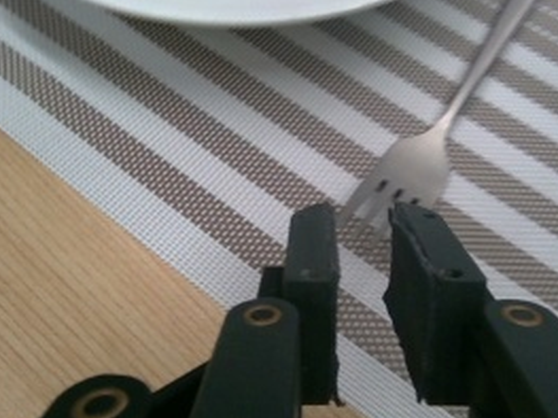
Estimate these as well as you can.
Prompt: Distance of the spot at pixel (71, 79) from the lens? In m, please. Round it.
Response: 0.17

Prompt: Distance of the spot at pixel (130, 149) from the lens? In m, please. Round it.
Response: 0.16

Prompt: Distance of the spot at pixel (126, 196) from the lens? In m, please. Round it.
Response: 0.15

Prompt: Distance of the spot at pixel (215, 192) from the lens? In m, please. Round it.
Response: 0.15

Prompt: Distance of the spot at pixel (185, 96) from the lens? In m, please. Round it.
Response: 0.17

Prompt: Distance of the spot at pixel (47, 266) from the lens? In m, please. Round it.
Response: 0.15

